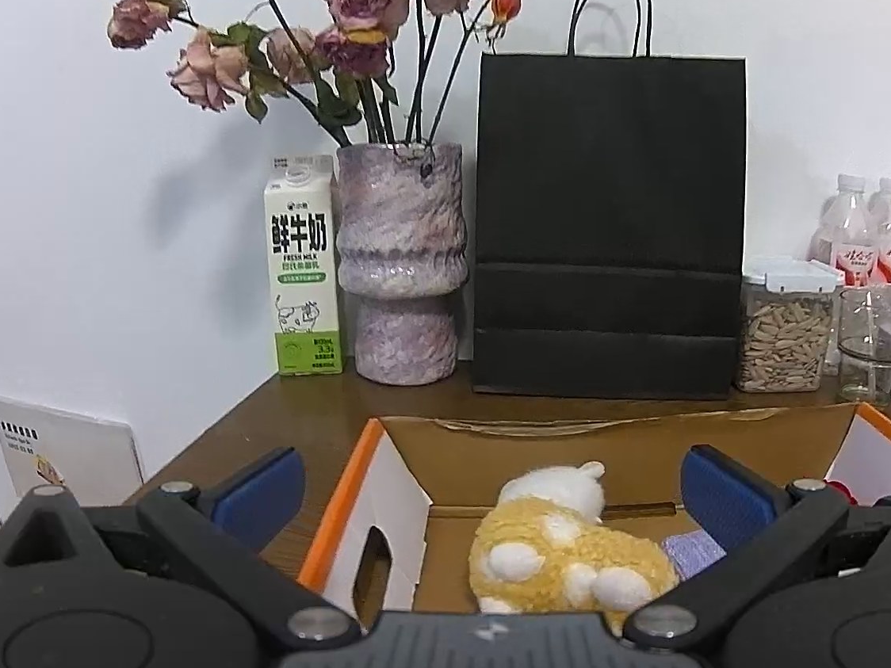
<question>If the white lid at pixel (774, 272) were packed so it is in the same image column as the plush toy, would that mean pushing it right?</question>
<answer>no</answer>
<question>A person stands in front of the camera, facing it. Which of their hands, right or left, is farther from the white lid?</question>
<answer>right</answer>
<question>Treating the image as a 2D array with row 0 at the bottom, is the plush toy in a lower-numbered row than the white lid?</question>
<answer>yes</answer>
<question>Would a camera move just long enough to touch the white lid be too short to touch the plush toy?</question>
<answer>no</answer>
